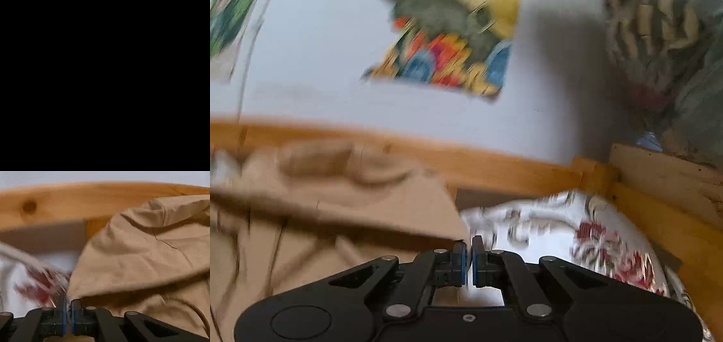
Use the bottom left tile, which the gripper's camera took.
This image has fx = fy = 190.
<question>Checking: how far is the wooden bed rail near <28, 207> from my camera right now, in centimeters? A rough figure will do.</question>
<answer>I'd estimate 25 cm.</answer>
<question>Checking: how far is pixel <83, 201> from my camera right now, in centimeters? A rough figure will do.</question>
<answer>I'd estimate 28 cm.</answer>
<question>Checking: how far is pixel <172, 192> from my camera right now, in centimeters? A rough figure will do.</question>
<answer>I'd estimate 34 cm.</answer>
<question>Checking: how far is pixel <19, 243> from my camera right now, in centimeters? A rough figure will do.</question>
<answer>I'd estimate 27 cm.</answer>
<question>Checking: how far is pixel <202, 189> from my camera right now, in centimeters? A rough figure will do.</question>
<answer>I'd estimate 37 cm.</answer>
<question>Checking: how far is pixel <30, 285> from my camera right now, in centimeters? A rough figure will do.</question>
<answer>I'd estimate 23 cm.</answer>
